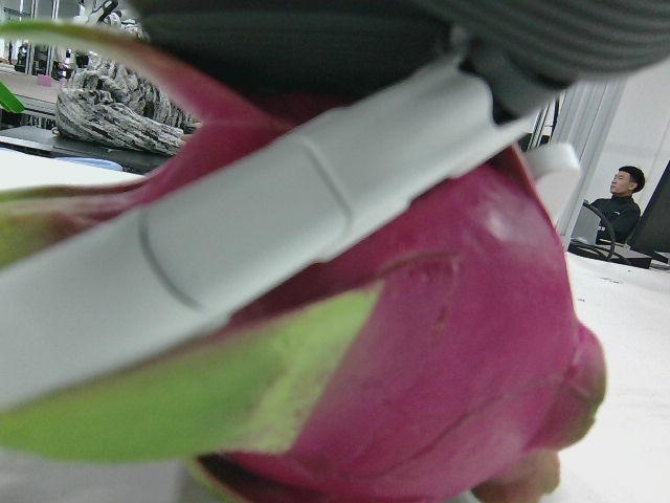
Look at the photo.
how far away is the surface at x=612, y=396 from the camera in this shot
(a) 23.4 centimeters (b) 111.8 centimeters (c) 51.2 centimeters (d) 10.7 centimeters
a
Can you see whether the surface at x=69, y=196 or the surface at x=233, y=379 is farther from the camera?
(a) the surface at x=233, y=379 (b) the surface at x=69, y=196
b
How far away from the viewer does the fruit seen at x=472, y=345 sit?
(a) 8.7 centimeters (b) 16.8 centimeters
a
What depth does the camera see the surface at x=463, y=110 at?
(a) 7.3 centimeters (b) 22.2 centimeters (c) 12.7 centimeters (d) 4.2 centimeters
a
